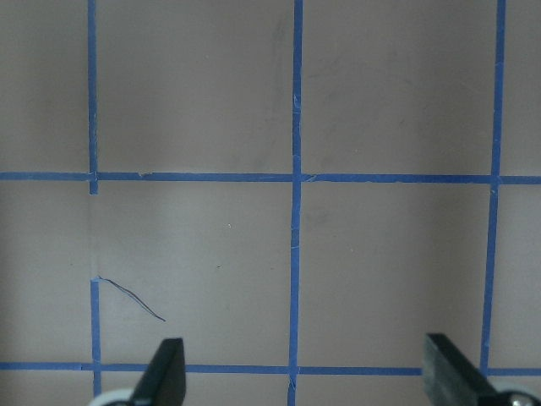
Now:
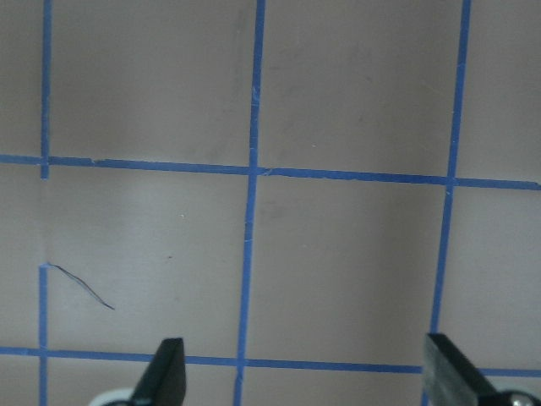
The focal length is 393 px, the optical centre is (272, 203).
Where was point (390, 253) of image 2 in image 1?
[438, 254]
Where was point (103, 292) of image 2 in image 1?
[153, 304]
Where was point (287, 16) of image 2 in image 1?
[326, 25]
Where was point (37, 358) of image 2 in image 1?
[91, 372]
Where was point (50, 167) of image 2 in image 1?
[98, 182]
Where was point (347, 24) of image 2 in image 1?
[384, 30]
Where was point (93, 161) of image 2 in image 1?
[140, 175]
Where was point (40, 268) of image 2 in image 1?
[92, 282]
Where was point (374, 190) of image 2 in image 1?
[419, 192]
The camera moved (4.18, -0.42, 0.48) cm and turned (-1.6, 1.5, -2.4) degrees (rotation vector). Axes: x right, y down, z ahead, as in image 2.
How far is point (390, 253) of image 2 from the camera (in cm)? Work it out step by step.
Same point in image 1: (438, 254)
Lens distortion: small
Corrected for the turn = (438, 254) rotated by (1.6, -1.5, 2.4) degrees = (423, 249)
Shift in x = 423 - 390 = 33 px
Pixels from centre = 423 - 272 = 151 px
Depth = (focal length * move right - pixels from centre * move ahead) / shift = (393 * 4.18 - 151 * 0.48) / 33 = (1642.74 - 72.48) / 33 = 1570.26 / 33 = 47.6 cm
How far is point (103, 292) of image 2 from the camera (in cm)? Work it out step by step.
Same point in image 1: (153, 304)
Lens distortion: small
Corrected for the turn = (153, 304) rotated by (1.6, -1.5, 2.4) degrees = (139, 288)
Shift in x = 139 - 103 = 36 px
Pixels from centre = 139 - 272 = -133 px
Depth = (focal length * move right - pixels from centre * move ahead) / shift = (393 * 4.18 - (-133) * 0.48) / 36 = (1642.74 - (-63.84)) / 36 = 1706.58 / 36 = 47.4 cm
